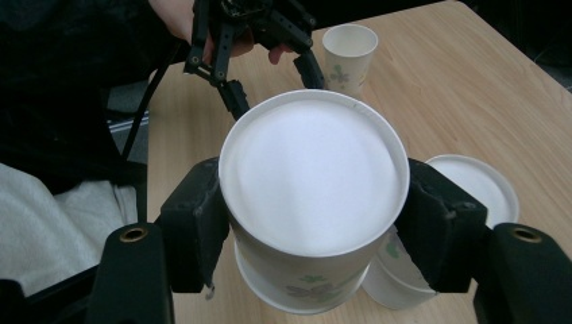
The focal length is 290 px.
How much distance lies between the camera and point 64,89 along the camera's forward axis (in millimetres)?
338

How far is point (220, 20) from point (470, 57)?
0.42 metres

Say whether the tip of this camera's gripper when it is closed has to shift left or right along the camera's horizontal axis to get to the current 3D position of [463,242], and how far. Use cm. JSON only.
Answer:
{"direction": "right", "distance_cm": 3.4}

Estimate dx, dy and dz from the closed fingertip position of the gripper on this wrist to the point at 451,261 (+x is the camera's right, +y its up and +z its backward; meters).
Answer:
(0.032, -0.018, 0.041)

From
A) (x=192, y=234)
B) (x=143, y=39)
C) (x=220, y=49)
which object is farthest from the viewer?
(x=143, y=39)

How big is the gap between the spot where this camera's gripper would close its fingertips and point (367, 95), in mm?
364

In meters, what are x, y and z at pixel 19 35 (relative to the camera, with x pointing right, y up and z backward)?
(-0.254, 0.120, -0.278)

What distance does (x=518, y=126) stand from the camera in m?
0.39

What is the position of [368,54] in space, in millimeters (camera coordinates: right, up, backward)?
(108, 138, -377)

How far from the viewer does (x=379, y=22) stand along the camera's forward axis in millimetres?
541

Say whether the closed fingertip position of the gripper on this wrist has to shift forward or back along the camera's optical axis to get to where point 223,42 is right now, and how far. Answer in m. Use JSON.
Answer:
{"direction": "forward", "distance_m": 0.129}

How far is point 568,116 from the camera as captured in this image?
0.39 m

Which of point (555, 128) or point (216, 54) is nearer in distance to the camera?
point (216, 54)

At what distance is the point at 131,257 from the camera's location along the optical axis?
61 millimetres

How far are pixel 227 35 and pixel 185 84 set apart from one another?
10.74 inches

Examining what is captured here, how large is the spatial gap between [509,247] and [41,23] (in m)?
0.38

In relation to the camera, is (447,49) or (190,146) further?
(447,49)

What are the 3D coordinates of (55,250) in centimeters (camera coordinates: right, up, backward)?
(-22.7, -8.8, -28.8)

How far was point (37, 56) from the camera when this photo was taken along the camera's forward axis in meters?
0.30

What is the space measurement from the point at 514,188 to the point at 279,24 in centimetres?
32.3

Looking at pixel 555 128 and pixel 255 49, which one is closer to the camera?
pixel 555 128

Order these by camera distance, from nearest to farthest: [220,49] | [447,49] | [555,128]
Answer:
[220,49] → [555,128] → [447,49]

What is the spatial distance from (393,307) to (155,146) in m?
0.36

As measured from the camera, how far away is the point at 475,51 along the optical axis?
475 millimetres

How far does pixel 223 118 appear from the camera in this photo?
440 mm

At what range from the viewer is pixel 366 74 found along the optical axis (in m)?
0.42

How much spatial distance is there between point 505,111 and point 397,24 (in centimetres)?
24.2
